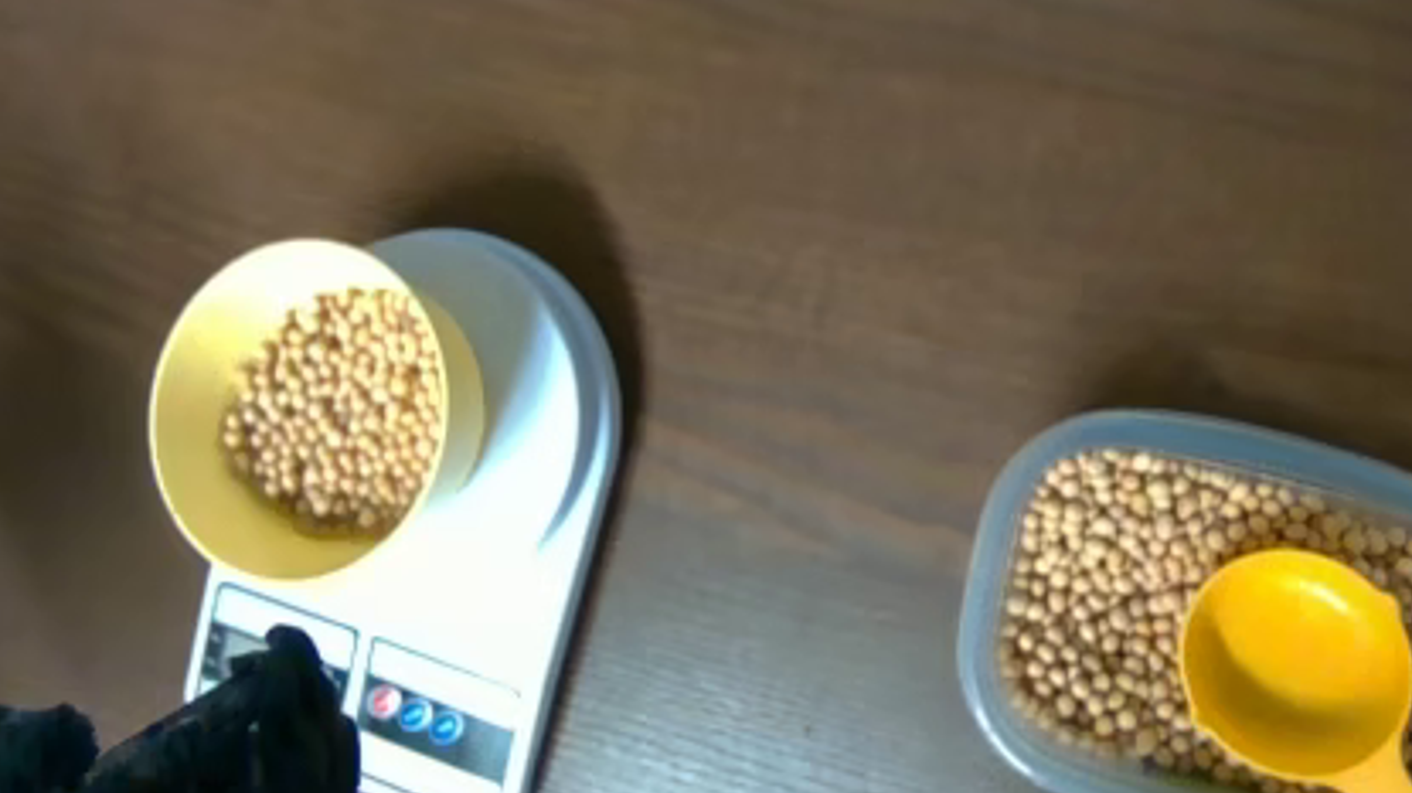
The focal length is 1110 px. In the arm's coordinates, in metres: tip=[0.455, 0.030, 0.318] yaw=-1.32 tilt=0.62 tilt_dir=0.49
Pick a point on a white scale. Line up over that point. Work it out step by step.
White scale: pixel (437, 621)
Going straight down, the gripper lands at: (995, 559)
Offset right in the image ≈ -0.215 m
Offset up in the image ≈ -0.030 m
Image right, in the arm's axes = (cos(yaw), sin(yaw)) = (cos(-1.32), sin(-1.32)) = (0.248, -0.969)
Image up, in the arm's axes = (-sin(yaw), cos(yaw)) = (0.969, 0.248)
Move = offset right × image right + offset up × image up = -0.215 × (0.248, -0.969) + (-0.030) × (0.969, 0.248) = (-0.082, 0.201) m
Target = tip + move = (0.455, 0.030) + (-0.082, 0.201) = (0.373, 0.231) m
Length of the move = √((-0.082)² + 0.201²) = 0.217 m
Lined up already (within 0.02 m)? 0.217 ≥ 0.02, so no
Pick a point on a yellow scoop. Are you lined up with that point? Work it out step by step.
Yellow scoop: pixel (1298, 661)
Going straight down, the gripper lands at: (995, 559)
Offset right in the image ≈ 0.090 m
Offset up in the image ≈ -0.030 m
Image right, in the arm's axes = (cos(yaw), sin(yaw)) = (cos(-1.32), sin(-1.32)) = (0.248, -0.969)
Image up, in the arm's axes = (-sin(yaw), cos(yaw)) = (0.969, 0.248)
Move = offset right × image right + offset up × image up = 0.090 × (0.248, -0.969) + (-0.030) × (0.969, 0.248) = (-0.007, -0.095) m
Target = tip + move = (0.455, 0.030) + (-0.007, -0.095) = (0.448, -0.065) m
Length of the move = √((-0.007)² + (-0.095)²) = 0.095 m
Lined up (within 0.02 m)? 0.095 ≥ 0.02, so no
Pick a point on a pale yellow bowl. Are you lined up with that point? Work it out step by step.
Pale yellow bowl: pixel (239, 529)
Going straight down, the gripper lands at: (995, 559)
Offset right in the image ≈ -0.267 m
Offset up in the image ≈ 0.005 m
Image right, in the arm's axes = (cos(yaw), sin(yaw)) = (cos(-1.32), sin(-1.32)) = (0.248, -0.969)
Image up, in the arm's axes = (-sin(yaw), cos(yaw)) = (0.969, 0.248)
Move = offset right × image right + offset up × image up = -0.267 × (0.248, -0.969) + 0.005 × (0.969, 0.248) = (-0.061, 0.260) m
Target = tip + move = (0.455, 0.030) + (-0.061, 0.260) = (0.394, 0.290) m
Length of the move = √((-0.061)² + 0.260²) = 0.267 m
Lined up (within 0.02 m)? 0.267 ≥ 0.02, so no
